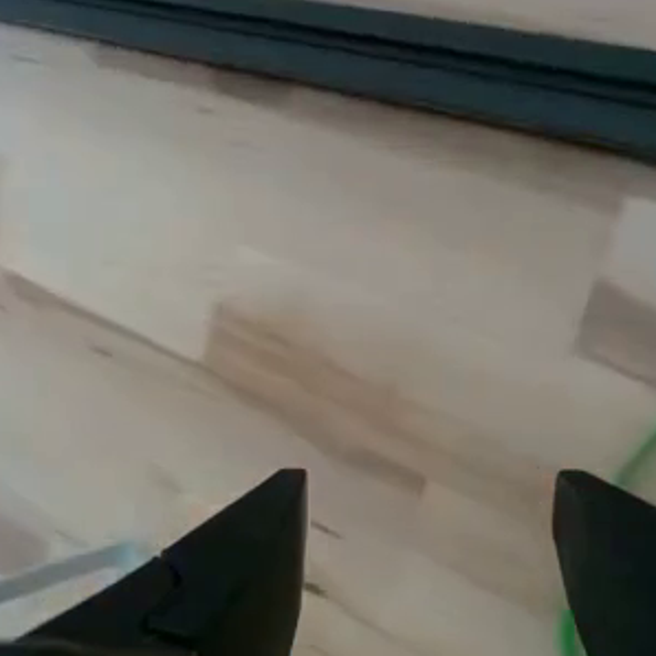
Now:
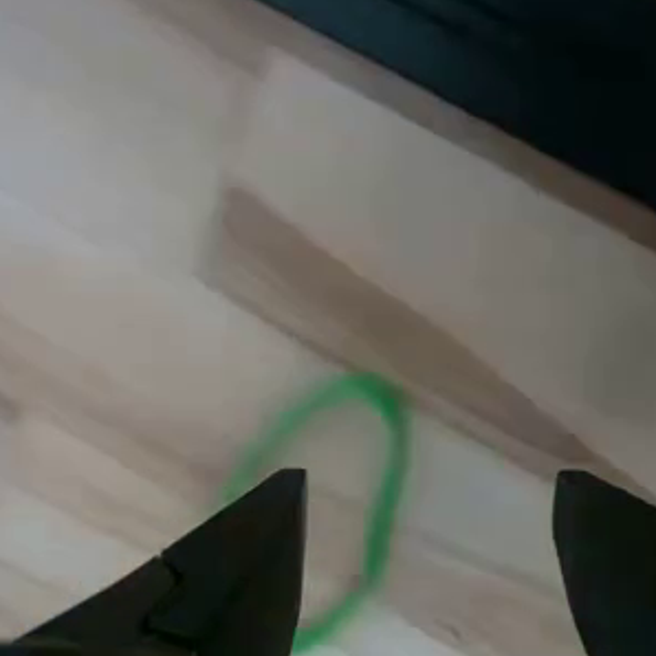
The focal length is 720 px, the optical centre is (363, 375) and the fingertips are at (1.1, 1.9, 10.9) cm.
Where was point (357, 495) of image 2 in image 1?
out of view
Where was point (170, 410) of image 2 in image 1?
[545, 459]
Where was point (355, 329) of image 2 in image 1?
out of view
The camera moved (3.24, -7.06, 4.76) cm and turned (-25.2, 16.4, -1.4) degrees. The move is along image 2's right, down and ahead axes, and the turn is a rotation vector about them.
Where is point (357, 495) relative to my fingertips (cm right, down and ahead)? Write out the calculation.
Same point in image 1: out of view, so can't triangulate
Estimated depth ≈ 14.0 cm
Right of the camera = (x − centre x) × depth ÷ focal length = (357 − 363) × 14.0 ÷ 720 = -0.1 cm
Down from the camera = (y − centre y) × depth ÷ focal length = (495 − 375) × 14.0 ÷ 720 = 2.3 cm
From the fingertips = (right, down, depth) − fingertips = (-0.1, 2.3, 14.0) − (1.1, 1.9, 10.9) = (-1.2, 0.4, 3.1) cm
If I closed now, would that point be between the fingertips? no
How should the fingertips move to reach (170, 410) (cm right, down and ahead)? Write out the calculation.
Same point in image 1: (545, 459)
Lens distortion: small
Without the rotation = (545, 459) rotated by (25.2, -16.4, 1.4) degrees = (337, 136)
Shift in y = 136 − 410 = -274 px
Pixels from centre = 136 − 375 = -239 px
Depth = (focal length × move down − pixels from centre × move ahead) ÷ shift = (720 × (-7.06) − (-239) × 4.76) ÷ (-274) = (-5083.2 − (-1137.64)) ÷ (-274) = -3945.56 ÷ (-274) = 14.4 cm
Right of the camera = (x − centre x) × depth ÷ focal length = (170 − 363) × 14.4 ÷ 720 = -3.9 cm
Down from the camera = (y − centre y) × depth ÷ focal length = (410 − 375) × 14.4 ÷ 720 = 0.7 cm
From the fingertips = (right, down, depth) − fingertips = (-3.9, 0.7, 14.4) − (1.1, 1.9, 10.9) = (-5.0, -1.2, 3.5) cm
If I closed now, would that point be between the fingertips? no
